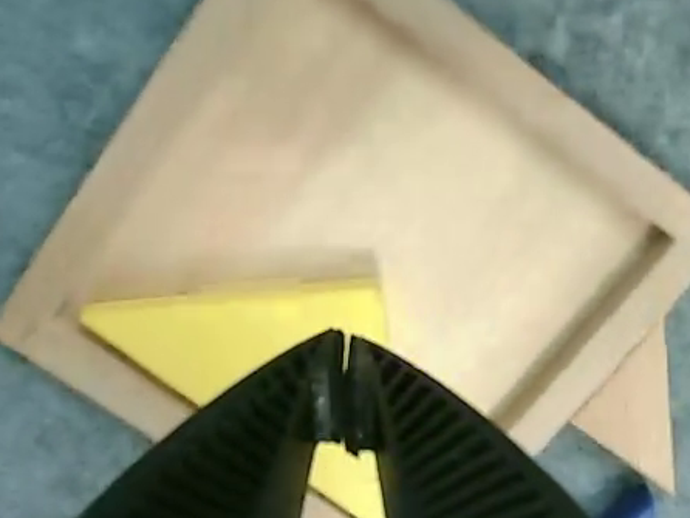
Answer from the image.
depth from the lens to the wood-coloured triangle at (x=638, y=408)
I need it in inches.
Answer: about 6.4 in
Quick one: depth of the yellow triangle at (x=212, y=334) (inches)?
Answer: about 6.5 in
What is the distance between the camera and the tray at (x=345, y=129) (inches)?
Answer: about 6.1 in
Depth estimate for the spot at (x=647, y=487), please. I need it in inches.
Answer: about 6.9 in
